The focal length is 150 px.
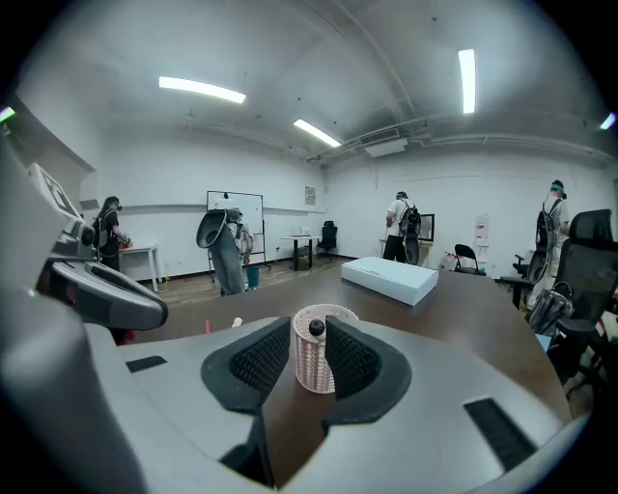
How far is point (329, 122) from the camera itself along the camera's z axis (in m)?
2.822

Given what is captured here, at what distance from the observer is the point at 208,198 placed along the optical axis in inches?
100.20

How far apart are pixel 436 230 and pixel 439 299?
329.8 cm

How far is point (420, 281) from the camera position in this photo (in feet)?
1.256

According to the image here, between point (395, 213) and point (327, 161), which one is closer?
point (395, 213)

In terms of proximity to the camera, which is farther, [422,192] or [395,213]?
[422,192]

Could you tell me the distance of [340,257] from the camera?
15.211 ft

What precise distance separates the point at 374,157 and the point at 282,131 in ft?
8.407

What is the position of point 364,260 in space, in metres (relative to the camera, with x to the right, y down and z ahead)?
(0.275, 0.072, 0.677)

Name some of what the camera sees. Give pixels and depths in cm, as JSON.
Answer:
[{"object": "whiteboard", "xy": [246, 207], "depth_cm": 310.8}, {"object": "person", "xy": [394, 226], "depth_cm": 208.1}]

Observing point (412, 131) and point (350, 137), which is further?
point (350, 137)

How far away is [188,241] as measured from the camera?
2.505m

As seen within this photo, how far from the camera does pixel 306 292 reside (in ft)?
1.594

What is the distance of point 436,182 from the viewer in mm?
2465

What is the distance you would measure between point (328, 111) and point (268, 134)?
152.9cm

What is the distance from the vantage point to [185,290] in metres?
1.987

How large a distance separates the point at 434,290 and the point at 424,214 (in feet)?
7.924

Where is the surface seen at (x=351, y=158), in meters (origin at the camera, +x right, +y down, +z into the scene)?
(1.354, -2.697, 4.078)
